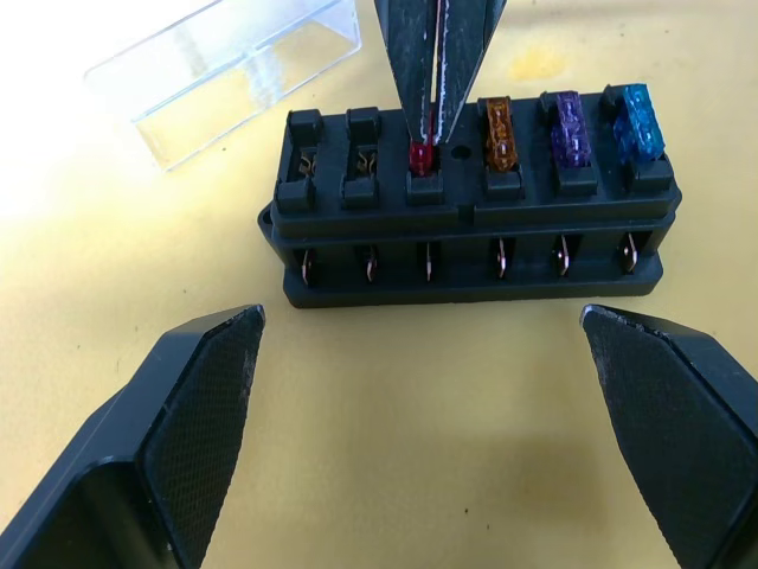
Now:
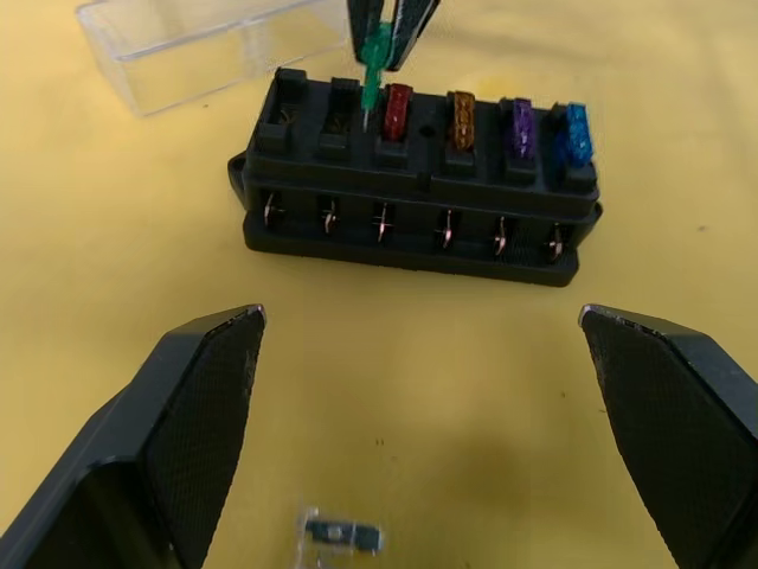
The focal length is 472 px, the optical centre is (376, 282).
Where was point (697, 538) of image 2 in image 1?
on the gripper
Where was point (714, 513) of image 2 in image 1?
on the gripper
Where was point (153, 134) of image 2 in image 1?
[177, 190]
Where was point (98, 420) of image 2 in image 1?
on the gripper
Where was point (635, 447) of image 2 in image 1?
on the gripper
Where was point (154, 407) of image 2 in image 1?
on the gripper
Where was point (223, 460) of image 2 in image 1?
on the gripper
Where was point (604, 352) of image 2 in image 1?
on the gripper
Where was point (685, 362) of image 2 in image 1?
on the gripper
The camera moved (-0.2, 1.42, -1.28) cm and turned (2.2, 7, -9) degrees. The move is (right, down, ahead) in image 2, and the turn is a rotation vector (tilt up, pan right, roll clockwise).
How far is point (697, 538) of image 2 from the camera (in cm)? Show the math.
In image 1: it moves with the camera, so can't triangulate
Depth ≈ 6.5 cm
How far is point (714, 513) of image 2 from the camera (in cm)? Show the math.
In image 1: it moves with the camera, so can't triangulate
Depth ≈ 6.2 cm
